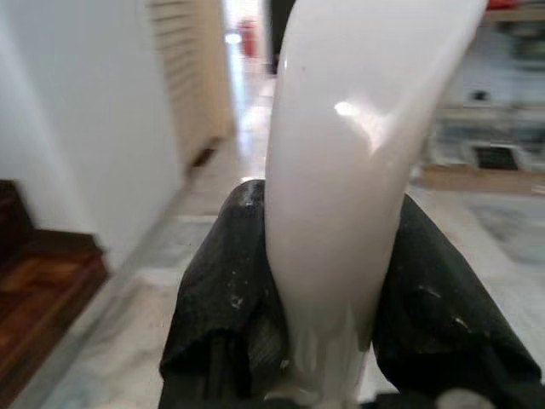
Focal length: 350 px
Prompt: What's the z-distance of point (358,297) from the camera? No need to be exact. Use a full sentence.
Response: Seen from the camera, point (358,297) lies at a depth of 6 cm.

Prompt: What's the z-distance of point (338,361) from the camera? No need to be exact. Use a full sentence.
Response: Seen from the camera, point (338,361) lies at a depth of 7 cm.

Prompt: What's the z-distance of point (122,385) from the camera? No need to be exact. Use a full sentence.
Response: Seen from the camera, point (122,385) lies at a depth of 84 cm.

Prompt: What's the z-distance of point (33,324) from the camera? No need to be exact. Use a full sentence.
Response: Seen from the camera, point (33,324) lies at a depth of 81 cm.

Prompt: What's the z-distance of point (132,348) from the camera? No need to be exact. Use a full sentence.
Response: Seen from the camera, point (132,348) lies at a depth of 92 cm.

